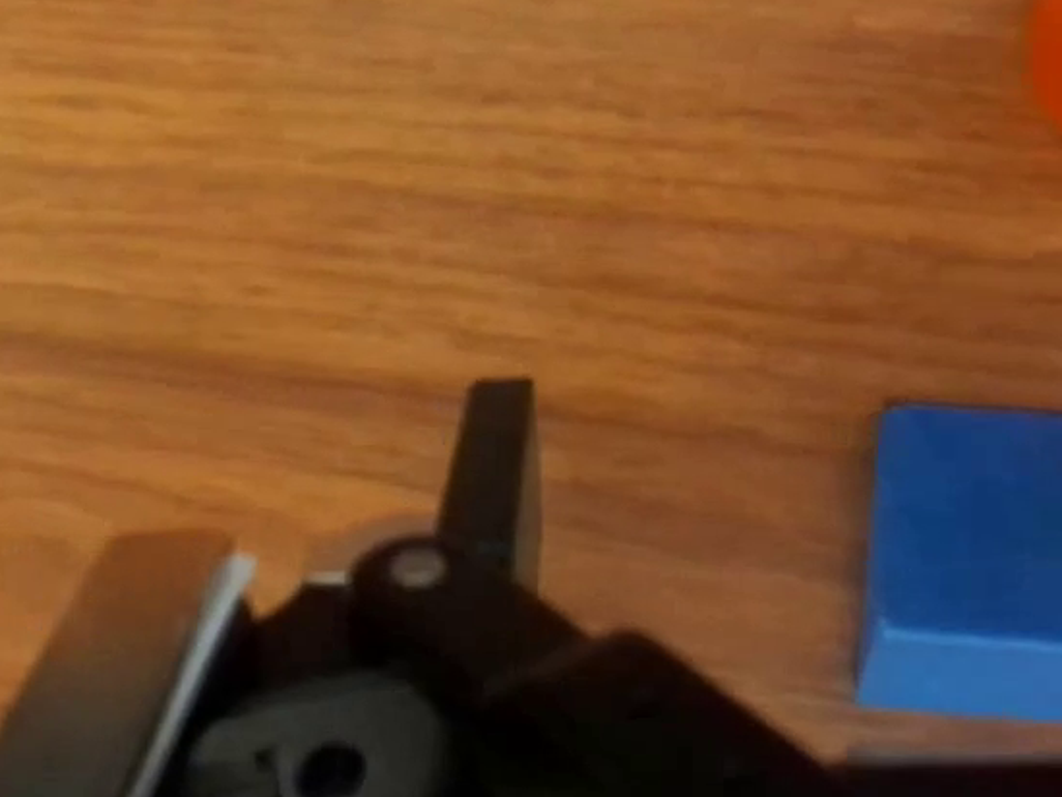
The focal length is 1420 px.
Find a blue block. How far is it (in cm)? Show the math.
Pixel: (993, 546)
Opposite edges: (991, 717), (1015, 409)
Span in pixels = √((1015 - 991)² + (717 - 409)²) = 309 px
Physical span ≈ 3.7 cm
Depth = focal length × physical span / span in pixels = 1420 × 3.7 / 309 = 17.0 cm
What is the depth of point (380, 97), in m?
0.177
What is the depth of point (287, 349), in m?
0.184
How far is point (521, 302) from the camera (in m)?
0.180
